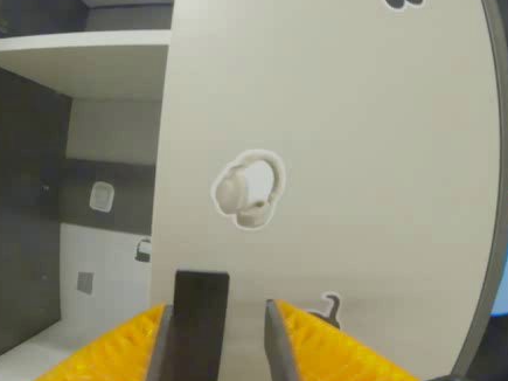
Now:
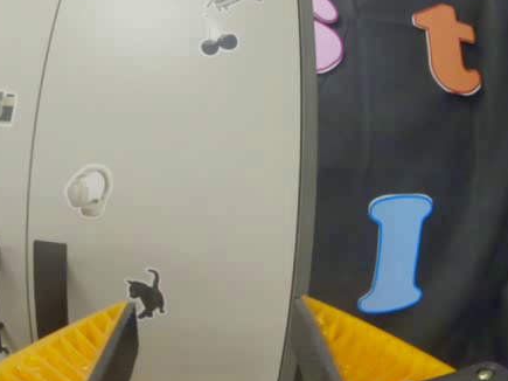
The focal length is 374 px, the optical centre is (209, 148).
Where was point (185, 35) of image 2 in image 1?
out of view
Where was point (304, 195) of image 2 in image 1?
[501, 190]
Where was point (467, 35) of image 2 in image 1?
out of view
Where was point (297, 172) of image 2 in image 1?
[495, 161]
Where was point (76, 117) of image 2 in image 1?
[230, 90]
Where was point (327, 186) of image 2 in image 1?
hidden
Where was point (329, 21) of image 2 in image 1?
out of view
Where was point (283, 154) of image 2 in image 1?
[481, 140]
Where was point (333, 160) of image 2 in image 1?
hidden
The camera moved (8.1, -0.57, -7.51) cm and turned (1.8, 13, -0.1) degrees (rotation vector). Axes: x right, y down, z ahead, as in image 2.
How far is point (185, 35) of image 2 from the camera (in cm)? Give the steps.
Same point in image 1: out of view, so can't triangulate
Depth ≈ 35.8 cm
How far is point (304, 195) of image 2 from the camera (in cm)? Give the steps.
Same point in image 1: (501, 190)
Lens distortion: too large to triangulate
Depth ≈ 34.3 cm
